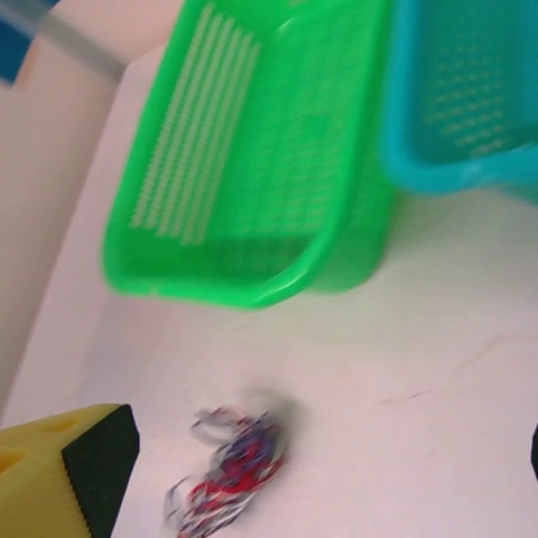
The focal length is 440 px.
Q: Figure out the three-component gripper-frame offset to the teal basket at pixel (536, 100).
(A) right by 0.129m, then up by 0.043m, then forward by 0.230m
(B) left by 0.129m, then down by 0.043m, then forward by 0.230m
(C) right by 0.129m, then down by 0.043m, then forward by 0.230m
(D) left by 0.129m, then up by 0.043m, then forward by 0.230m
A: A
Q: How big is the gap between the gripper tips and the green basket at pixel (254, 198)?
(A) 0.120m
(B) 0.352m
(C) 0.205m
A: B
